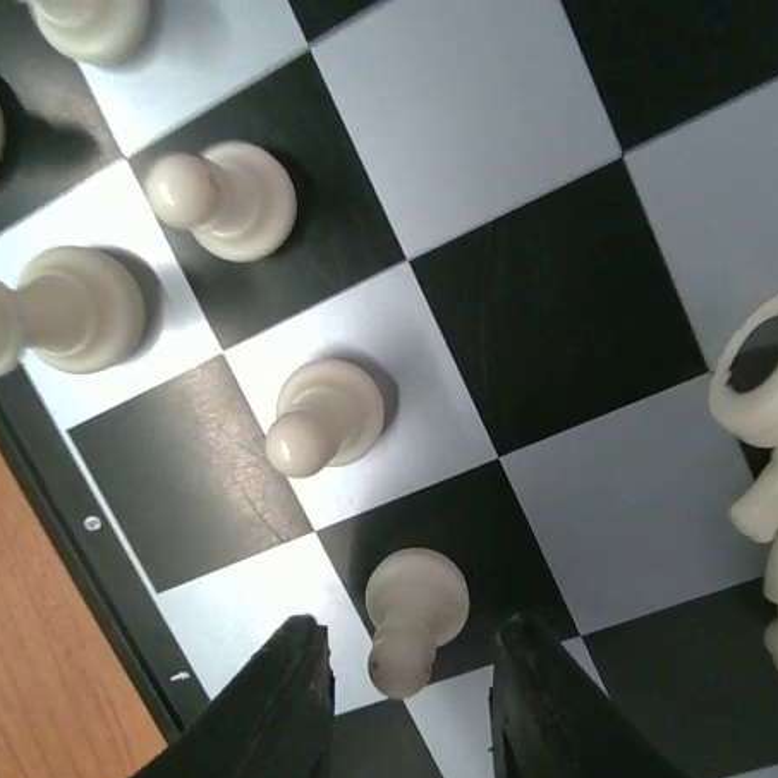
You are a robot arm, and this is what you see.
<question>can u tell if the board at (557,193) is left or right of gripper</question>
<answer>Confirmed: right.</answer>
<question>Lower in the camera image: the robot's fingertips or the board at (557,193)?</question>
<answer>In the camera image, the robot's fingertips appear lower than the board at (557,193).</answer>
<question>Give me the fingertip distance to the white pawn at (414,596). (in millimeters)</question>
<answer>roughly 7 mm</answer>
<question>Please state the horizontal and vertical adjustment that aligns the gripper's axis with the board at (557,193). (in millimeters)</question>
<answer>Shift 19 mm right and 59 mm up.</answer>
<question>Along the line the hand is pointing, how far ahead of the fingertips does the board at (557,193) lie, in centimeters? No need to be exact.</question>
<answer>2 cm or so.</answer>
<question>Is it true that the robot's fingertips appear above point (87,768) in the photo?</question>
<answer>Yes.</answer>
